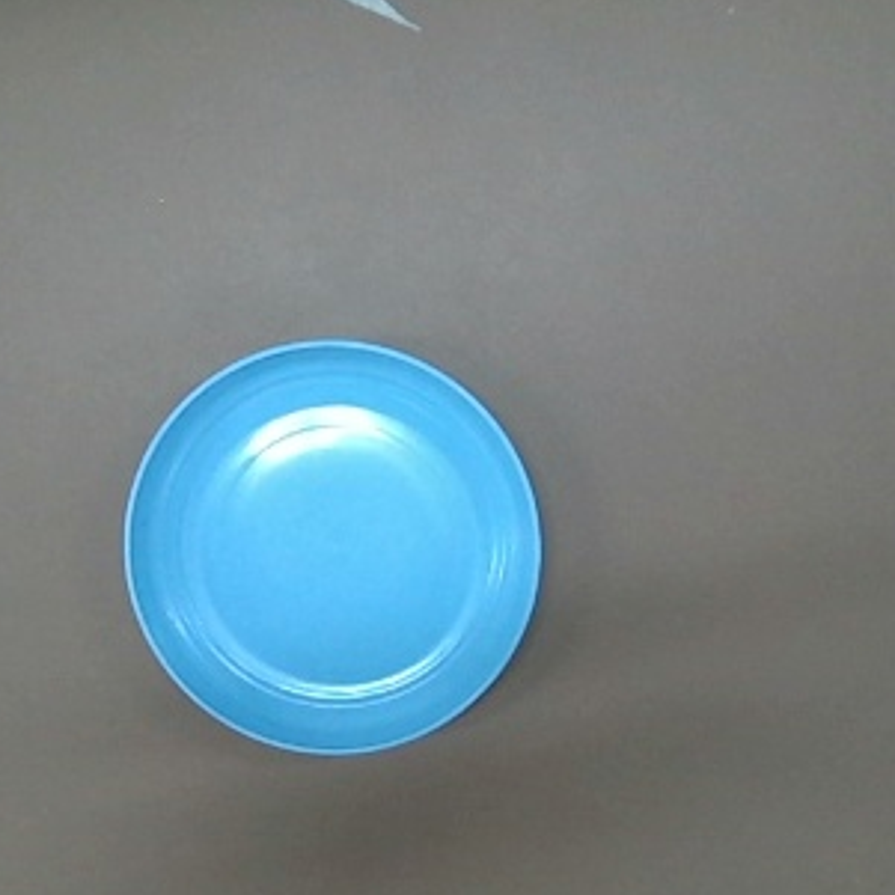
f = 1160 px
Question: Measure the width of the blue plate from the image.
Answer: Roughly 19.8 centimeters

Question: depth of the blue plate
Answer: Roughly 56.4 centimeters

